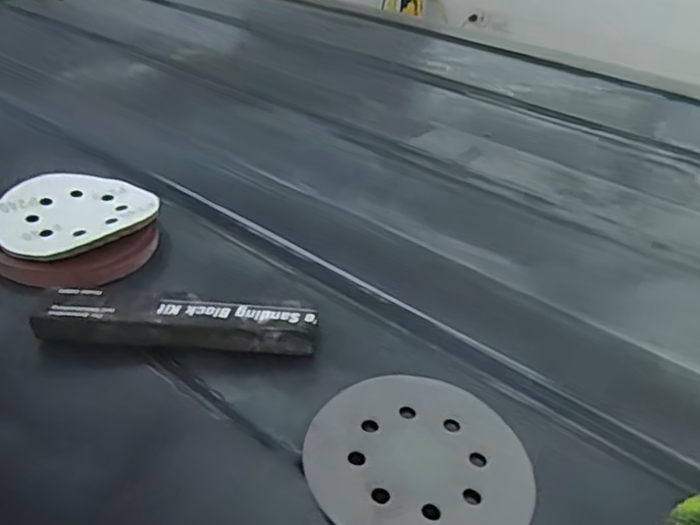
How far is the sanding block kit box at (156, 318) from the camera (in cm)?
40.7
